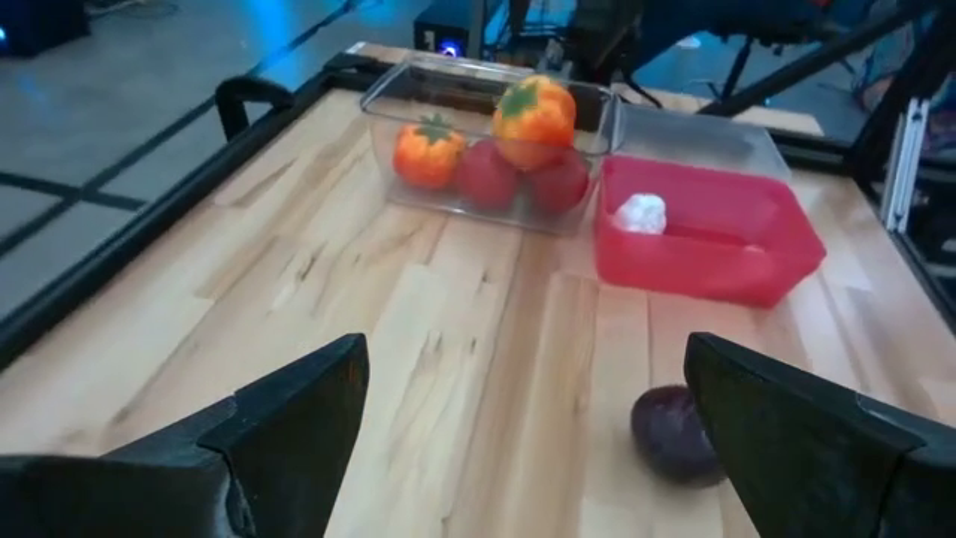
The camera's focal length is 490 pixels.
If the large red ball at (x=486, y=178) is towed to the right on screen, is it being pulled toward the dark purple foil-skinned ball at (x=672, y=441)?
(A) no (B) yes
(B) yes

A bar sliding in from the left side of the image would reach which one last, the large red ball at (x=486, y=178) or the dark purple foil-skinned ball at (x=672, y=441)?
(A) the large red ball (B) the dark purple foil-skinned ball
(B) the dark purple foil-skinned ball

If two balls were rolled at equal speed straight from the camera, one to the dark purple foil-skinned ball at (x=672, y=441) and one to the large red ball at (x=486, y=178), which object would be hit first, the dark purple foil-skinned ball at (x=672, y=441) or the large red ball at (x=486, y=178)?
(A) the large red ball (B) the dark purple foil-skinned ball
(B) the dark purple foil-skinned ball

